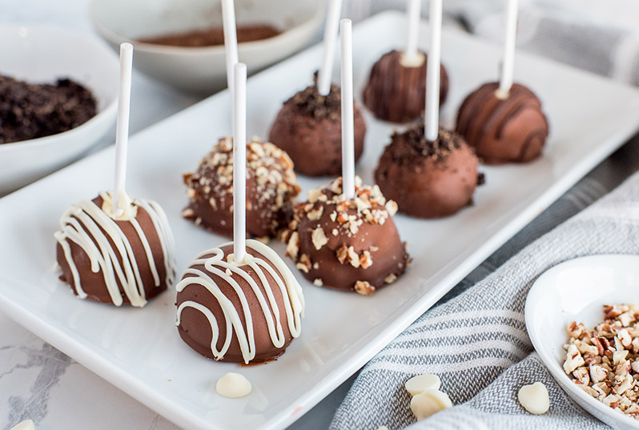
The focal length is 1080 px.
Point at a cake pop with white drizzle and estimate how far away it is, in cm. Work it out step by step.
Location: (239, 282)
Endpoints: (239, 63), (239, 361)
Apparent size = 361 - 63 = 298 px
Physical size ≈ 9.7 cm
Distance from the camera = focal length · physical size / apparent size = 1080 · 9.7 / 298 = 35.2 cm
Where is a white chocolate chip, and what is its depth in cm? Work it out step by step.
Location: (233, 386)
Endpoints: (215, 385), (252, 387)
Apparent size = √((252 - 215)² + (387 - 385)²) = 37 px
Physical size ≈ 1.2 cm
Distance from the camera = focal length · physical size / apparent size = 1080 · 1.2 / 37 = 35.0 cm
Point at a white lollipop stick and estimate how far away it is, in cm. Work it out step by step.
Location: (239, 162)
Endpoints: (239, 62), (239, 263)
Apparent size = 263 - 62 = 201 px
Physical size ≈ 6.3 cm
Distance from the camera = focal length · physical size / apparent size = 1080 · 6.3 / 201 = 33.9 cm
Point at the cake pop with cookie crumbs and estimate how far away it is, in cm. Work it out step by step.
Location: (428, 173)
Endpoints: (377, 166), (483, 181)
Apparent size = √((483 - 377)² + (181 - 166)²) = 107 px
Physical size ≈ 4.3 cm
Distance from the camera = focal length · physical size / apparent size = 1080 · 4.3 / 107 = 43.4 cm
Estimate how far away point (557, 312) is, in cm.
36.3
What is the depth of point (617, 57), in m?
0.521
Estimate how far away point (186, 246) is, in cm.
41.7
